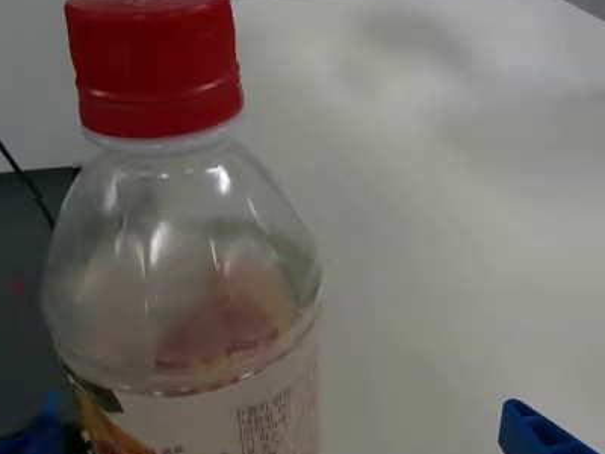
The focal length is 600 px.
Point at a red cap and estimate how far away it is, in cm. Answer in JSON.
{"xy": [132, 59], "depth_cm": 9.9}
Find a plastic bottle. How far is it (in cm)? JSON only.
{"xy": [183, 309], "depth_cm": 11.4}
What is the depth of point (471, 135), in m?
0.548
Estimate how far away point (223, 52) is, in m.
0.106
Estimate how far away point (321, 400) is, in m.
0.292
